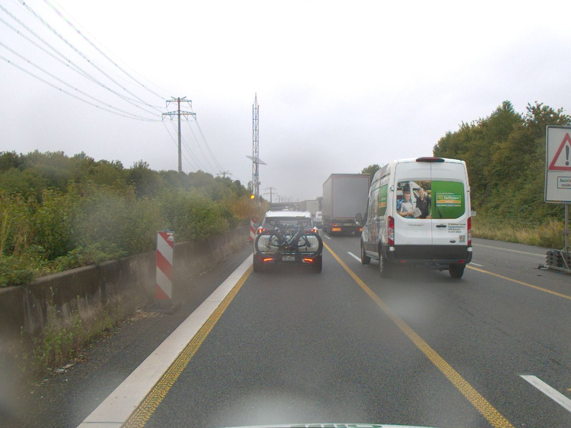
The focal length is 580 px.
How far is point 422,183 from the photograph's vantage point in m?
12.8

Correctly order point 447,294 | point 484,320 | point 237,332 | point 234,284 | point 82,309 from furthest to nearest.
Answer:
point 234,284 > point 447,294 > point 484,320 > point 237,332 > point 82,309

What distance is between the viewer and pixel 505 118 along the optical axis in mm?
57187

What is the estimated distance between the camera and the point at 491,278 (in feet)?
45.0

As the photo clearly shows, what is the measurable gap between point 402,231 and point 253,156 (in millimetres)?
44264

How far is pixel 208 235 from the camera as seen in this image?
1544cm

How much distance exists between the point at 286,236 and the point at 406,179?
320cm

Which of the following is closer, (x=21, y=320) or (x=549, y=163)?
(x=21, y=320)

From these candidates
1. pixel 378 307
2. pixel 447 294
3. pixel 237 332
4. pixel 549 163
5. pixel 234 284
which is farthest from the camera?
pixel 549 163

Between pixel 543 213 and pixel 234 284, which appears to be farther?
pixel 543 213

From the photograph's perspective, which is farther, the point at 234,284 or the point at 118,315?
the point at 234,284

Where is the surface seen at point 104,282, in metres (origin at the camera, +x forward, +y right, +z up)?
(7.70, -2.39, -0.86)

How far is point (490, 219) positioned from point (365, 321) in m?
38.5

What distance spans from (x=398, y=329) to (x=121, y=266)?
410cm

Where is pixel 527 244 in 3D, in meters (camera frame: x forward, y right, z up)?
(29.26, 12.45, -1.49)

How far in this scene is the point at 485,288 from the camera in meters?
12.0

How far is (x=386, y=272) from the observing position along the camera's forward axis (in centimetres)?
1351

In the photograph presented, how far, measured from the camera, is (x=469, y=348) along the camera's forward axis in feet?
21.6

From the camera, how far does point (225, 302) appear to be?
390 inches

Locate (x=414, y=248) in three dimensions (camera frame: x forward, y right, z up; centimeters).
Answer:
(1273, 287, -72)

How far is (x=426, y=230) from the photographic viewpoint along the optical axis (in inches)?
502

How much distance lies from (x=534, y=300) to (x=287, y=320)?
4.88 meters

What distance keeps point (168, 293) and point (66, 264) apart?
2105 millimetres
